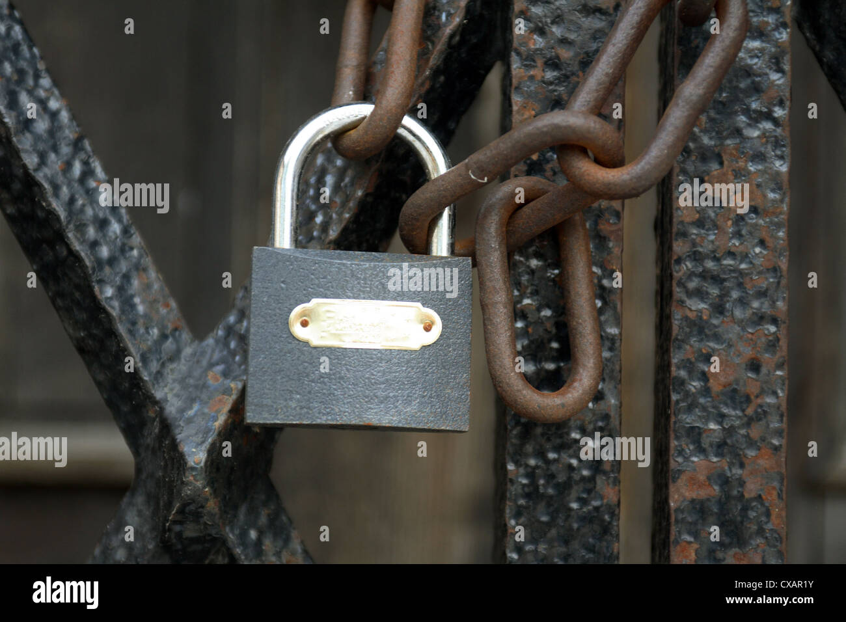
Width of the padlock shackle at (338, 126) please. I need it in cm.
About 3.9 cm
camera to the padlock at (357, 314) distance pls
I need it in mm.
About 267 mm
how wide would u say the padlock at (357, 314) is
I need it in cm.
About 5.0 cm
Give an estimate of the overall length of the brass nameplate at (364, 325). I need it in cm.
About 3.4 cm
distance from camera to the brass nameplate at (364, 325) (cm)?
About 26.7 cm
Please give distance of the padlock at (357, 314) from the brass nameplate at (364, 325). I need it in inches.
About 0.1 in
